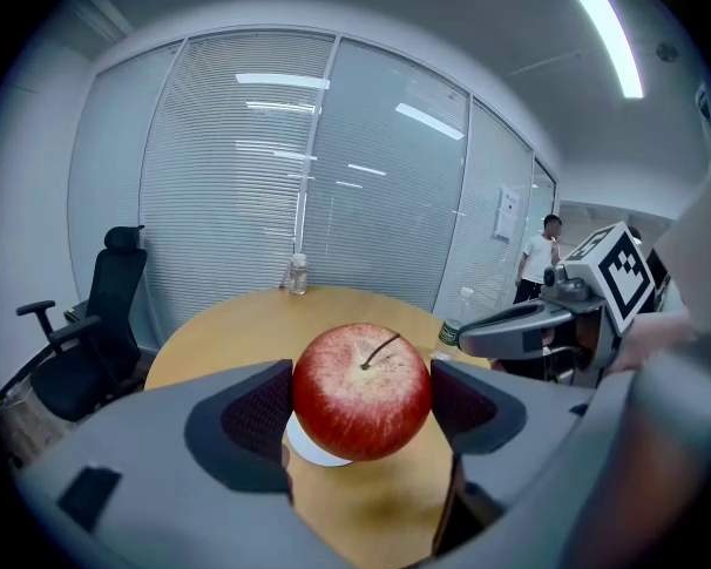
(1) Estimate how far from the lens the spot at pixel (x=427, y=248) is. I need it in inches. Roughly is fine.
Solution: Maybe 46 inches.
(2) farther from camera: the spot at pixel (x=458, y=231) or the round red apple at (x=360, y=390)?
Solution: I'd go with the spot at pixel (x=458, y=231).
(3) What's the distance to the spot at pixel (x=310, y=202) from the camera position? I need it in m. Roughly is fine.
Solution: That's 0.89 meters.
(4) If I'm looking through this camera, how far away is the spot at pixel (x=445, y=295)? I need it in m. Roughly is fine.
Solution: 1.36 meters from the camera.
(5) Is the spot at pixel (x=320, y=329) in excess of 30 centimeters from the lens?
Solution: Yes.
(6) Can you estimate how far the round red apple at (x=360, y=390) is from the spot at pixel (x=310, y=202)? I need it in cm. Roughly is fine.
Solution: The distance is about 99 centimeters.
